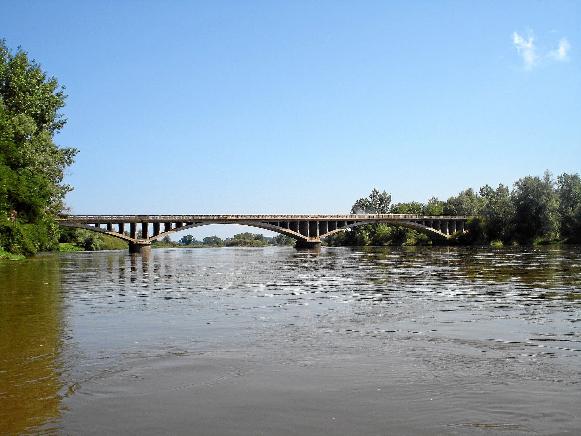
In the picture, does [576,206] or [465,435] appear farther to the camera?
[576,206]

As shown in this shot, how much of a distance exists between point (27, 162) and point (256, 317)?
3996 cm

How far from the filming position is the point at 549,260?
3331 cm

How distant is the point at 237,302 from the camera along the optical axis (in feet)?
45.6

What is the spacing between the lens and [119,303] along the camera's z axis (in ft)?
45.4

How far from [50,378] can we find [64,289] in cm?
1393

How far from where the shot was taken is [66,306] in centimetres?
1309

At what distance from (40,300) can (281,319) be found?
8657mm

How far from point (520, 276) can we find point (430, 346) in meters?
16.6

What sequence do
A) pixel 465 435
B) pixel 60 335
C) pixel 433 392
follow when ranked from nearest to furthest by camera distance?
pixel 465 435 < pixel 433 392 < pixel 60 335

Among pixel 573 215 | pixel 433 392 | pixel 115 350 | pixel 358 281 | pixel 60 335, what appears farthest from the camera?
pixel 573 215

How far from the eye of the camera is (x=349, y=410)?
4.67 metres

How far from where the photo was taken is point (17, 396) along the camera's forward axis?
5176mm

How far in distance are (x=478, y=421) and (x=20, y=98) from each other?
166ft

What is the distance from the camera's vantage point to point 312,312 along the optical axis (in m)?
11.6

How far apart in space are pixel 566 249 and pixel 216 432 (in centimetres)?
6084

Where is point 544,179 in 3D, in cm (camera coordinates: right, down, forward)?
(4388, -669, 7912)

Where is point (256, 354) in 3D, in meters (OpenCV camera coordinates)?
(-0.53, 2.10, 7.04)

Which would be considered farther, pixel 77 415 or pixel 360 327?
pixel 360 327

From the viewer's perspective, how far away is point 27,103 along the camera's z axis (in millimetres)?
44906

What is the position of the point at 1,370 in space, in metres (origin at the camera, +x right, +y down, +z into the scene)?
(-3.97, 2.10, 6.29)

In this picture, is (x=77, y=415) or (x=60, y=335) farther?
(x=60, y=335)

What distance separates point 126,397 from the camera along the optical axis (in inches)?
200
